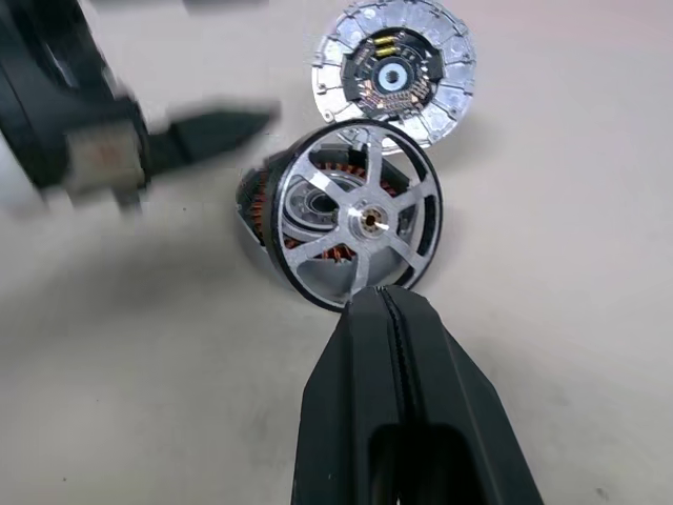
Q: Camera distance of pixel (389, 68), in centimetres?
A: 24.3
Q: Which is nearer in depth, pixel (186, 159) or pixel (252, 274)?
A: pixel (186, 159)
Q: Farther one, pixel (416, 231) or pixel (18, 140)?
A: pixel (416, 231)
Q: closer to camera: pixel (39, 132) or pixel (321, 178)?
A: pixel (39, 132)
